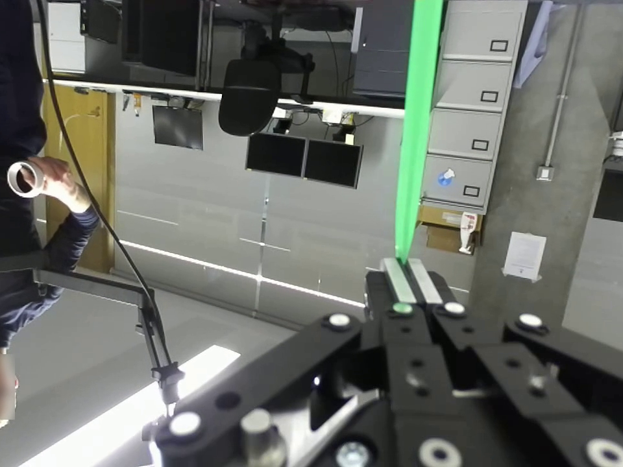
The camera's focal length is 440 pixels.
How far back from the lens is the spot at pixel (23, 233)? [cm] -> 140.5 cm.
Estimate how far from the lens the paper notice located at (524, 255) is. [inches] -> 116.0 in.
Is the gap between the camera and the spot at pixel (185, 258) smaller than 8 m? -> Yes.
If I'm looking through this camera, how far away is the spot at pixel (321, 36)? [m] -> 3.468 m.
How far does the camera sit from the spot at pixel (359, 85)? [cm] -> 298.6 cm.
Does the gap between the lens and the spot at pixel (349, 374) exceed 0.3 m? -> No.
